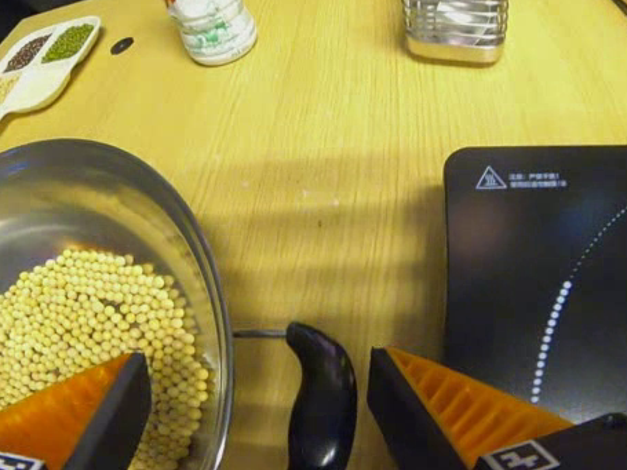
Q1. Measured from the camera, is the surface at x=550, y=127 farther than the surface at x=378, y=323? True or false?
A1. True.

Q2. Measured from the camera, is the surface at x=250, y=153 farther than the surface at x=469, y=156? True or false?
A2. True.

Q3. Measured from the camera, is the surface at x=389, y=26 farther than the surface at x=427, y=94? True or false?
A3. True.

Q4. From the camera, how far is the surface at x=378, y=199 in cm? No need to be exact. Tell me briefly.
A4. It's about 25 centimeters away.

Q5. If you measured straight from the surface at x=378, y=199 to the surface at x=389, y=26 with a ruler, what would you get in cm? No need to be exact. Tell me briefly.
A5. Best guess: 19 centimeters.

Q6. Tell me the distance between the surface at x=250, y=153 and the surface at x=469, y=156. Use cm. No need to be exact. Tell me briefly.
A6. 15 centimeters or so.

